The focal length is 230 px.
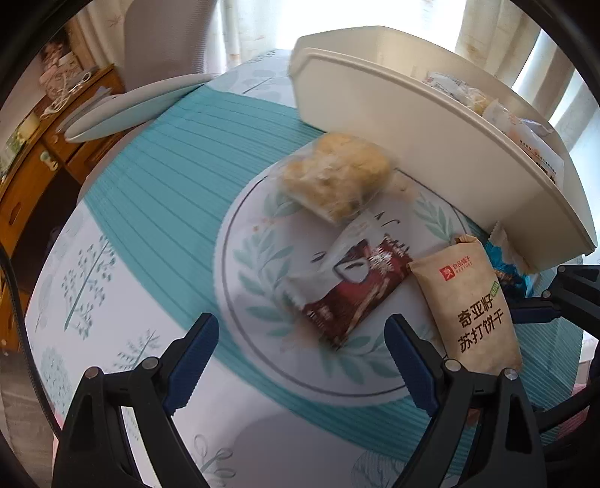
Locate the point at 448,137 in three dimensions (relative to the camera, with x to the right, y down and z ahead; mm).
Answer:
(102, -79, 118)

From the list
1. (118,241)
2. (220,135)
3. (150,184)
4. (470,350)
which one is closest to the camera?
(470,350)

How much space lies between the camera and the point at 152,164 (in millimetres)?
197

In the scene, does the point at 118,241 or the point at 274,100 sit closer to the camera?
the point at 118,241

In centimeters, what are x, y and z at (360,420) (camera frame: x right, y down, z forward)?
(3.8, 10.1, 11.1)

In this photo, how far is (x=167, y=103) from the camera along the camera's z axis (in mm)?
229

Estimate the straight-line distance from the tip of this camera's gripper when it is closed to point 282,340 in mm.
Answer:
20

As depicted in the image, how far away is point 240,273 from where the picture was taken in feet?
0.492

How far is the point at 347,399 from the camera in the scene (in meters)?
0.117

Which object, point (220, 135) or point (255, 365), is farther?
point (220, 135)

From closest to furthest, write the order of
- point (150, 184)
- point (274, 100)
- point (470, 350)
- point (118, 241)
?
point (470, 350) → point (118, 241) → point (150, 184) → point (274, 100)

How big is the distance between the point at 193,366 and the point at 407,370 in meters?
0.090

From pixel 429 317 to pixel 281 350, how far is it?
100mm

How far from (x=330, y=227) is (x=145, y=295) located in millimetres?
147

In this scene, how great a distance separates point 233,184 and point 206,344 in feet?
0.429

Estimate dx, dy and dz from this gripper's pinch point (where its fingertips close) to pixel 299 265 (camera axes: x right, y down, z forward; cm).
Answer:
(0.0, -2.8, 2.1)

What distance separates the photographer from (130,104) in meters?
0.180

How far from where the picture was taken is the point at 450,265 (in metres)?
0.127

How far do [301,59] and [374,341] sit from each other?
0.694ft

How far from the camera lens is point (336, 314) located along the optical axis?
0.412 ft

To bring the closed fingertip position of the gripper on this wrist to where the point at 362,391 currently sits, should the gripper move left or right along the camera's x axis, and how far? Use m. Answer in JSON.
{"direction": "right", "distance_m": 0.039}

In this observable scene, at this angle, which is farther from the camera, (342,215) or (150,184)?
(150,184)

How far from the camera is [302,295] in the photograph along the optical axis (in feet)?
0.439

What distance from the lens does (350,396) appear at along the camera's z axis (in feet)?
0.387

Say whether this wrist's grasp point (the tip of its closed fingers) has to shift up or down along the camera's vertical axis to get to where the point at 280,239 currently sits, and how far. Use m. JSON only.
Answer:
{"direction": "up", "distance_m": 0.045}

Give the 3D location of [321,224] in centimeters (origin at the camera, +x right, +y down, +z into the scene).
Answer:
(1.6, -2.1, 16.2)

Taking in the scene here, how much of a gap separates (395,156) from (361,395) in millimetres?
178
